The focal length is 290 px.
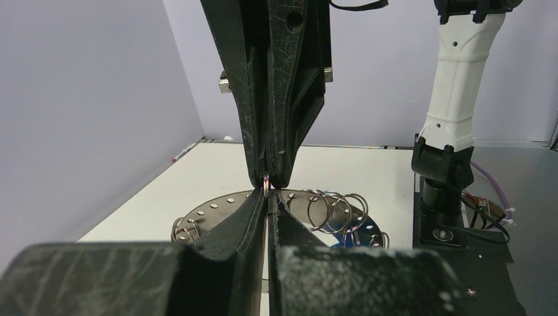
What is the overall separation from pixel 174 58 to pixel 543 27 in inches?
37.62

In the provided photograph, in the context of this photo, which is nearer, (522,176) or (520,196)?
(520,196)

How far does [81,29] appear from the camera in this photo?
66.3 centimetres

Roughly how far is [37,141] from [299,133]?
2.264 ft

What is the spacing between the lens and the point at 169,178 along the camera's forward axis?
837mm

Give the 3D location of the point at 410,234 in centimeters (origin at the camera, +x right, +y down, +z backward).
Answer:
(23.9, 13.0, -50.5)

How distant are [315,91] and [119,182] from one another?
0.784 m

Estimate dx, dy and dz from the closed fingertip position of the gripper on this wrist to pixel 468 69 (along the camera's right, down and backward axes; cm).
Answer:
(26.9, -14.4, -23.9)

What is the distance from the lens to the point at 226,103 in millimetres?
991

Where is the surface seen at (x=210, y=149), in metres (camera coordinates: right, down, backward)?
(-0.227, -0.042, -0.965)

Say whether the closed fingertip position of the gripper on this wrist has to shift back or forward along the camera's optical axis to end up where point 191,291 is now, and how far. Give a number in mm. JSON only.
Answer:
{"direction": "back", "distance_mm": 110}

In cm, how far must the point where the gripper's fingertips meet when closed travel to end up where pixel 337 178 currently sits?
56.4

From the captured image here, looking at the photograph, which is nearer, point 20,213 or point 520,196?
point 520,196

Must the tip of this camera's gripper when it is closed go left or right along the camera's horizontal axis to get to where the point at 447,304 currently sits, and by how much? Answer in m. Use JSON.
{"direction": "right", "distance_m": 0.023}

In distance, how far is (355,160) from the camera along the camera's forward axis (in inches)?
29.48

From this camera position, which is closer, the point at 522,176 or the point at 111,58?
the point at 522,176

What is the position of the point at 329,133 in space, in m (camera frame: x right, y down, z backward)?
(0.164, -0.088, -0.890)

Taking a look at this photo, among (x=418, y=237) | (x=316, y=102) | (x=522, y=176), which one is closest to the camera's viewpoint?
(x=316, y=102)

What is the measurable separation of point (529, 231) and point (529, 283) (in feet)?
0.372

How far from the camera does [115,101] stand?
0.760m

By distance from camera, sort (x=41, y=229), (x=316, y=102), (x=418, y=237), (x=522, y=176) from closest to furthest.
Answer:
(x=316, y=102) → (x=418, y=237) → (x=522, y=176) → (x=41, y=229)

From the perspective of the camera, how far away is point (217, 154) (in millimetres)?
920

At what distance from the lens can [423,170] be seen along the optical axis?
1.587 ft

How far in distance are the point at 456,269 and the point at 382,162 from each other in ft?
1.092

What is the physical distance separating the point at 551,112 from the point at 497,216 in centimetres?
33.6

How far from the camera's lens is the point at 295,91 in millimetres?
152

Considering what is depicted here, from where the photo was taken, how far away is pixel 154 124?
88.8 centimetres
